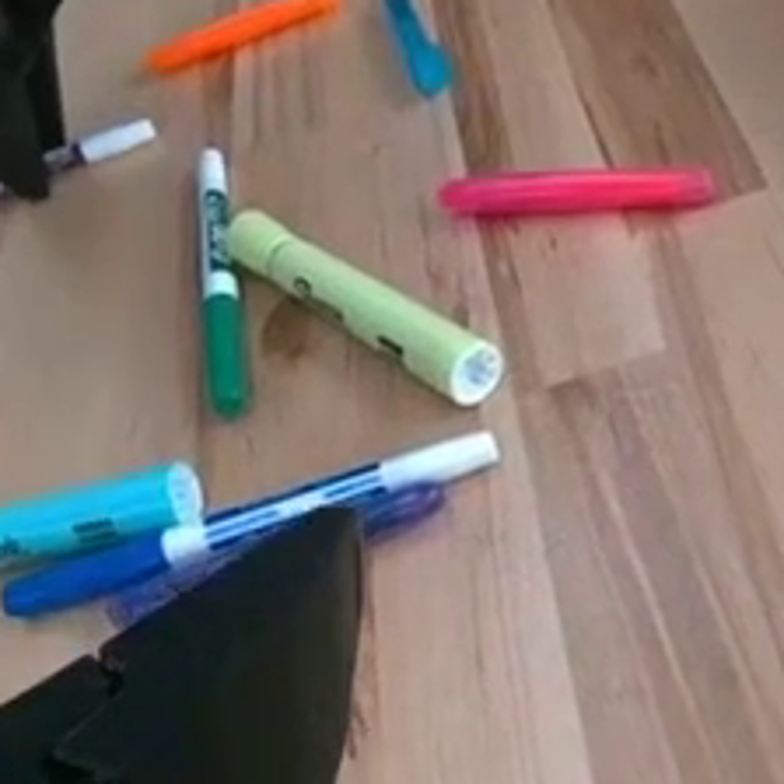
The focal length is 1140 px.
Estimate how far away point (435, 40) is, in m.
0.450
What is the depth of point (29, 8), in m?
0.405
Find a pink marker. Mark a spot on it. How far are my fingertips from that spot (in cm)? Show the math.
Where the fingertips would meet: at (646, 548), depth ≈ 10.9 cm
Pink marker: at (540, 194), depth ≈ 35.3 cm
Ahead = object depth - fingertip depth = 35.3 - 10.9 = 24.4 cm
Right of the fingertips ≈ -0.9 cm
Down from the fingertips ≈ -6.8 cm
Straight-line distance = sqrt(ahead^2 + right^2 + down^2) = sqrt(24.4^2 + (-0.9)^2 + (-6.8)^2) = 25.3 cm
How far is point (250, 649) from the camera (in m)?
0.076
